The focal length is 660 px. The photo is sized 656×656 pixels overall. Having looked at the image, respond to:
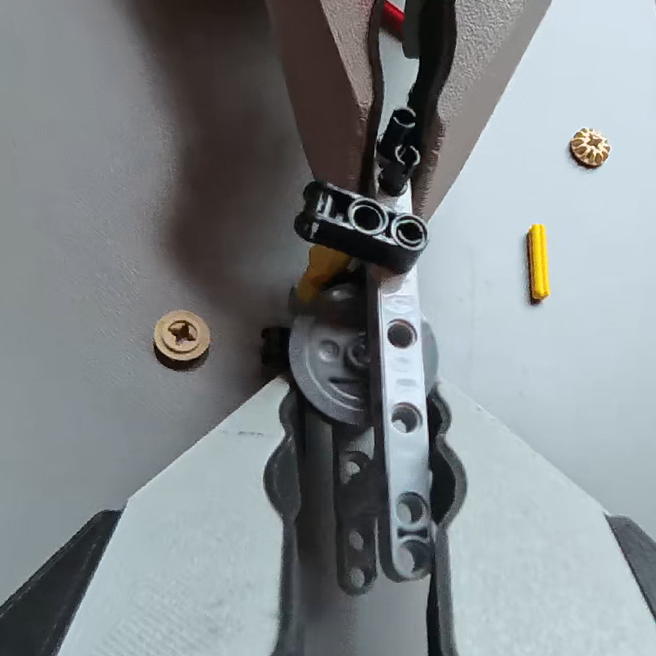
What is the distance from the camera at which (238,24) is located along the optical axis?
8.31 inches

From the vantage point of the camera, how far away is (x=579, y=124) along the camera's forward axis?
0.223 meters

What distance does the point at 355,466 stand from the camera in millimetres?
135

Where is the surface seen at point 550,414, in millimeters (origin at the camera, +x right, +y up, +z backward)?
(61, -25, -174)

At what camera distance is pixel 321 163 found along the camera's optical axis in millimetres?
139

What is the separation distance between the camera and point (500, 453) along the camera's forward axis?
4.11 inches

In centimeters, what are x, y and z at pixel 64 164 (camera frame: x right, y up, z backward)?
(-6.5, 3.8, -17.9)

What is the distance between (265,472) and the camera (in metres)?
0.101

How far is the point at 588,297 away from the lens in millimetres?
194

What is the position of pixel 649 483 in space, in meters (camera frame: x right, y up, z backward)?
(0.088, -0.043, -0.170)

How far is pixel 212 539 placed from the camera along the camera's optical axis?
0.285 feet

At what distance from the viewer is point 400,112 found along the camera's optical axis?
0.450 feet
